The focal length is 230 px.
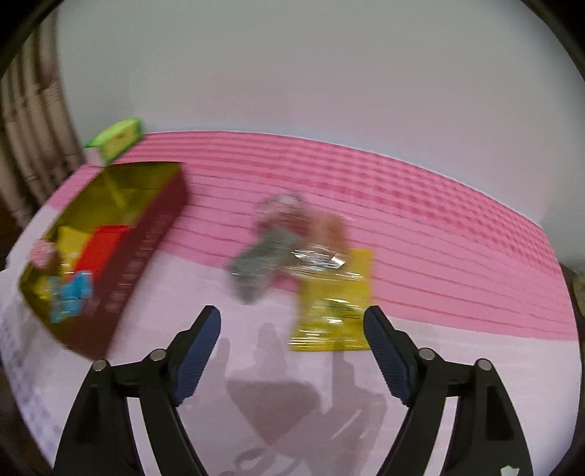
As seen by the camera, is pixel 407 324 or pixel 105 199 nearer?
pixel 407 324

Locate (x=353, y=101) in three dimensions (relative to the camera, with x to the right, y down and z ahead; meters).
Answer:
(0.102, -0.242, 0.303)

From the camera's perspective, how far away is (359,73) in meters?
0.264

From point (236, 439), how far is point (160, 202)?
8.54 inches

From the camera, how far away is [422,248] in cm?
22.1

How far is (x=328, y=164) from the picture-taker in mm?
320

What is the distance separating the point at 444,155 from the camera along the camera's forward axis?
0.311m

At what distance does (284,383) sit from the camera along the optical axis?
13.9cm

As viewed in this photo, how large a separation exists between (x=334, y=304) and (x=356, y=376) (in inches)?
2.31

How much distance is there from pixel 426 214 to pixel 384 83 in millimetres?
218

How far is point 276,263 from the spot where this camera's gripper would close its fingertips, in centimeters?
4.5

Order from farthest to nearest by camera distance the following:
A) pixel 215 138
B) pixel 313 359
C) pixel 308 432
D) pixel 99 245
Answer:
pixel 215 138 > pixel 99 245 > pixel 313 359 > pixel 308 432

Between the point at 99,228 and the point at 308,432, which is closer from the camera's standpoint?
the point at 308,432

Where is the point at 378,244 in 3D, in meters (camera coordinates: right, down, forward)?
(0.092, -0.004, 0.223)

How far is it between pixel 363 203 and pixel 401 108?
7.75 inches

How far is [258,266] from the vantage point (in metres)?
0.161

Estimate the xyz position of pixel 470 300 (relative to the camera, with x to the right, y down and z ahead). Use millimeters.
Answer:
(191, 55, 179)

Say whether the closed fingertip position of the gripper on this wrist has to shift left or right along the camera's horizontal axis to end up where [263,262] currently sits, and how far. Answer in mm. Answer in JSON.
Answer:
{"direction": "left", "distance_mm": 21}

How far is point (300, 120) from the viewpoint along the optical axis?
0.355 m

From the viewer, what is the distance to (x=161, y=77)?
1.052 ft

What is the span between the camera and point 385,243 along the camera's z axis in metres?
0.224

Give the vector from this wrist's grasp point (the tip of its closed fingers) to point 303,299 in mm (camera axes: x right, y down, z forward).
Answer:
(9, 5, 53)

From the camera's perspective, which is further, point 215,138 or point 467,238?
point 215,138

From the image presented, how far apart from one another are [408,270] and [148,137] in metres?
0.585

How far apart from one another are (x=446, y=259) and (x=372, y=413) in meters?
0.184

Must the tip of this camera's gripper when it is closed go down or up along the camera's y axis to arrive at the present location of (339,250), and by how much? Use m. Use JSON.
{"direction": "up", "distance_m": 0.035}

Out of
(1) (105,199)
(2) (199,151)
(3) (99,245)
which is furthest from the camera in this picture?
(2) (199,151)
